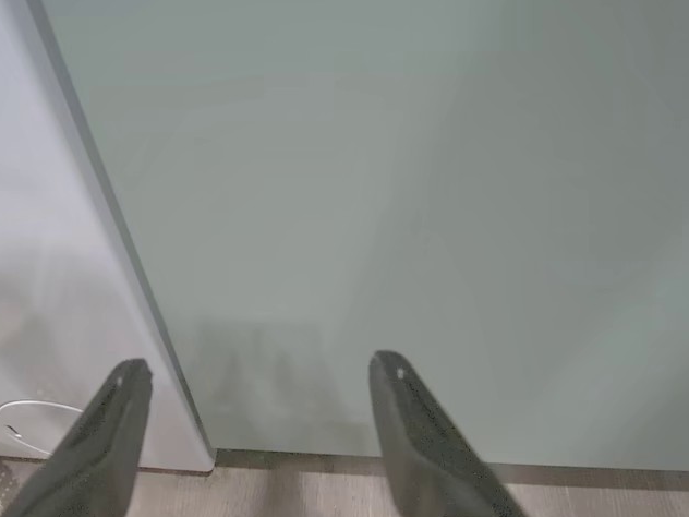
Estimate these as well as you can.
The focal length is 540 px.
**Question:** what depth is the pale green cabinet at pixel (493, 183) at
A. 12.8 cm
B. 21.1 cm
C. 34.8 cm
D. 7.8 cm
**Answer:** B

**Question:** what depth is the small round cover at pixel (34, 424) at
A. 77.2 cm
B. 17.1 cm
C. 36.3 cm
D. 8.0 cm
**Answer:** C

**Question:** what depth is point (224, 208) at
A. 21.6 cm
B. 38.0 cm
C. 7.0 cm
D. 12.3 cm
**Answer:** A

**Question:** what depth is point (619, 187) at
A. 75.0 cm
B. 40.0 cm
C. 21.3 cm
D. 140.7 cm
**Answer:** C

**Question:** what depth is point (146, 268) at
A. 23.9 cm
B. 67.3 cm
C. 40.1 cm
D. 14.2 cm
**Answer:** A

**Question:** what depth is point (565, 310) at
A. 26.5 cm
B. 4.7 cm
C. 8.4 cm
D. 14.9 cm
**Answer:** A

